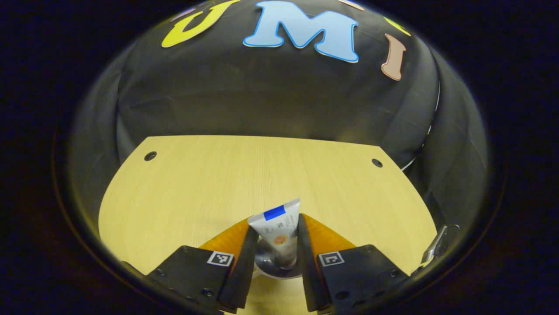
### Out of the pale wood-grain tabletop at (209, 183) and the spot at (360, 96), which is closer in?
The pale wood-grain tabletop at (209, 183).

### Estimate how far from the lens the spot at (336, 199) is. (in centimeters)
About 34.2 centimeters.

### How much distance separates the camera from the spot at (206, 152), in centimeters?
About 43.9 centimeters.

